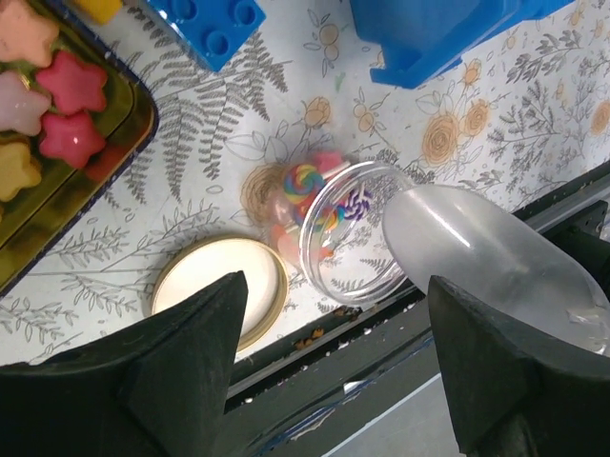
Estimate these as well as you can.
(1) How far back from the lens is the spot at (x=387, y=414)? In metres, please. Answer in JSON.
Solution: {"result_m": 0.420}
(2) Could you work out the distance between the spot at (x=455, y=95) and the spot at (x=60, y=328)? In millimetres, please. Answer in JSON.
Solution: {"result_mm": 297}
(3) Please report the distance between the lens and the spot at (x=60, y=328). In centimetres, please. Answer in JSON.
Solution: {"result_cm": 22.4}
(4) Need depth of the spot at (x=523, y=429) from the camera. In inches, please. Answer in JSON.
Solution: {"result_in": 2.7}
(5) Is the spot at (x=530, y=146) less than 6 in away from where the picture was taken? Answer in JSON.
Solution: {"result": false}
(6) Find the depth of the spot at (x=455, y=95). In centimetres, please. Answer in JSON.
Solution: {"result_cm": 30.3}
